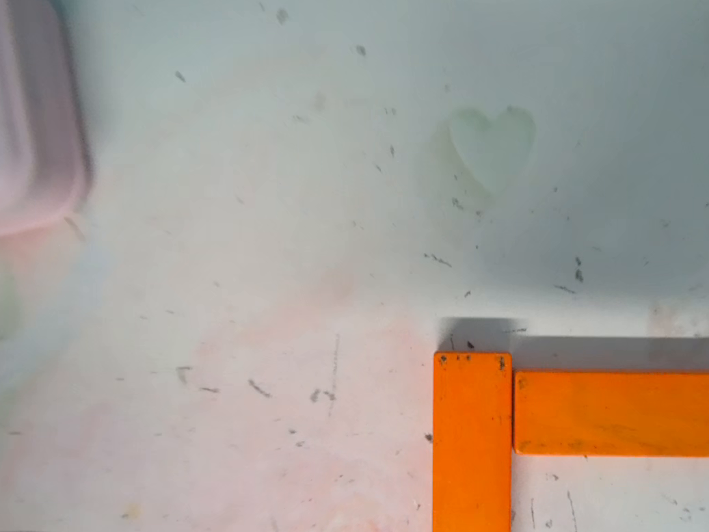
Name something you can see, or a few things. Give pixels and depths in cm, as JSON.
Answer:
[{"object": "crossing block", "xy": [638, 413], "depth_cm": 14.2}]

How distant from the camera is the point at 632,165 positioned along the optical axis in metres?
0.17

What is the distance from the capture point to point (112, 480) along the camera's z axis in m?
0.20

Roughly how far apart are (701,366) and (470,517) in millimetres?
103

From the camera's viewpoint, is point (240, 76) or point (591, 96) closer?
point (591, 96)

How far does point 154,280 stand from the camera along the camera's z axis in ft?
0.68

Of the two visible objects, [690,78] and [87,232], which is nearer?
[690,78]

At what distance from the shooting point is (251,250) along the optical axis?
0.654 ft

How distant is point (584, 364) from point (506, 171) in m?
0.08

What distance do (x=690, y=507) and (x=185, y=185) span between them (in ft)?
0.76

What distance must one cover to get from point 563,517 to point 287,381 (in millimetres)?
119

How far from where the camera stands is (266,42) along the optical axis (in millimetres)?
207

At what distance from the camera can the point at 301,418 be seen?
18.7cm

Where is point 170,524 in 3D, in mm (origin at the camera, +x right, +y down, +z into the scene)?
(-70, 96, 195)

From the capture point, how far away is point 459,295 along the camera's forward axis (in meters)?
0.18

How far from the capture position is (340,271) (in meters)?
0.19

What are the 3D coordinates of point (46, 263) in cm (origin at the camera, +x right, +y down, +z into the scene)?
(-11.9, 0.1, 21.9)
